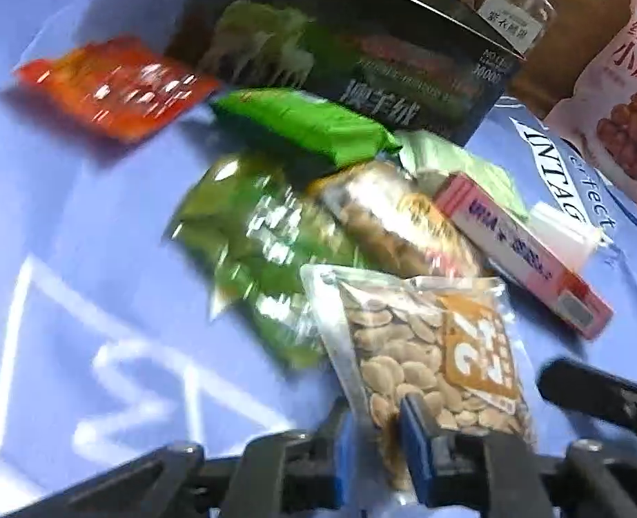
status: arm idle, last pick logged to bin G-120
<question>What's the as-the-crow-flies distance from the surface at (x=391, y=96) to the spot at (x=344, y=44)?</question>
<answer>Close to 0.045 meters.</answer>
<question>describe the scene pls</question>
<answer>A black gripper is over a blue surface with a pile of snack packets, a small pink box and a dark box behind them.</answer>
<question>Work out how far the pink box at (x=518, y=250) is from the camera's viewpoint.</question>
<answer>The depth is 0.235 meters.</answer>
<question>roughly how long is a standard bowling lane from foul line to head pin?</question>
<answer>It's 60 feet, or about 18.3 metres.</answer>
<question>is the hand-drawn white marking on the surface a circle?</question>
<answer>No, the white marking is made of angular lines with a scrawled figure inside, not a circle.</answer>
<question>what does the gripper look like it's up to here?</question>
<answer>It looks like it's picking up packaged items from a pile on a blue surface.</answer>
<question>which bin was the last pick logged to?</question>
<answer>Bin G-120</answer>
